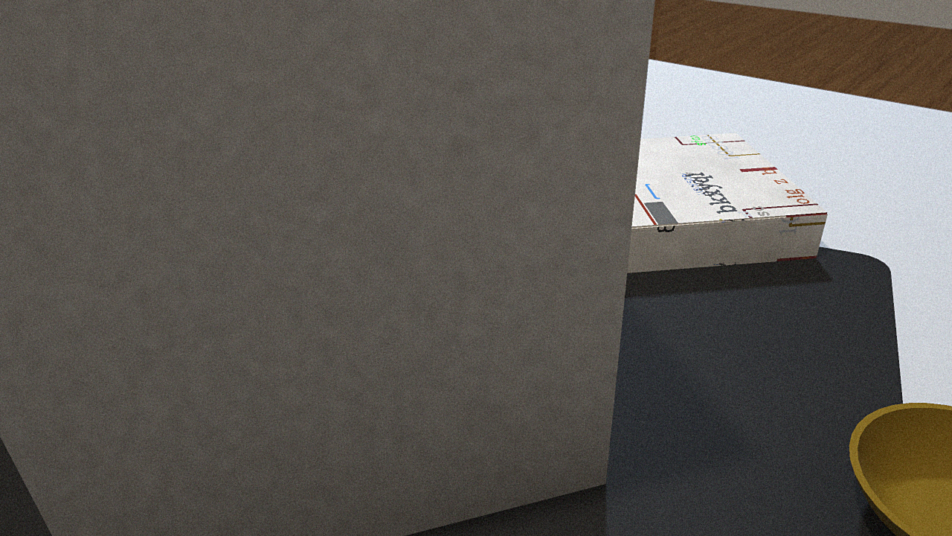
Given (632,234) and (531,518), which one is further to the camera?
(632,234)

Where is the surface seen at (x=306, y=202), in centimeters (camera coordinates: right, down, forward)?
(-4.7, -1.8, 19.7)

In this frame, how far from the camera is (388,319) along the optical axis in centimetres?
22.5

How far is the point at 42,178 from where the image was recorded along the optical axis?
0.175 m

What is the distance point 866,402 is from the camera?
33.6 centimetres

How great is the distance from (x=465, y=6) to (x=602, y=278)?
0.338ft

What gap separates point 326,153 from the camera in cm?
19.2

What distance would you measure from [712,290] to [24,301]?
349 millimetres

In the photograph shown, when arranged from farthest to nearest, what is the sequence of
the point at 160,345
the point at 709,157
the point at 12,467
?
the point at 709,157 → the point at 12,467 → the point at 160,345

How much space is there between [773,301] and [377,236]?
285 mm

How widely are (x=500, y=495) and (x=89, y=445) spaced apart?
0.489ft

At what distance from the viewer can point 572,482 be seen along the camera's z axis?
0.291 meters

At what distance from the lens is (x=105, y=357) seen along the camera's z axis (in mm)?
204

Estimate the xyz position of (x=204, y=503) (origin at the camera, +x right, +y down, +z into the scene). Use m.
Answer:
(-0.093, 0.081, 0.242)

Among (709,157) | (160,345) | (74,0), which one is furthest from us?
(709,157)

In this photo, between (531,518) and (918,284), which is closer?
(531,518)

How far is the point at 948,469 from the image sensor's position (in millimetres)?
293

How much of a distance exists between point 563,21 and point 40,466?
204 mm

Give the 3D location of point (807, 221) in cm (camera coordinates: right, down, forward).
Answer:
(20.3, -2.8, 43.2)

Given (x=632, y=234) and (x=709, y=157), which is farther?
(x=709, y=157)

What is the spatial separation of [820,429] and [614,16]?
0.225m

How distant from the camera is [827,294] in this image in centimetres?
41.3

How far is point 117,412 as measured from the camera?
0.214 m
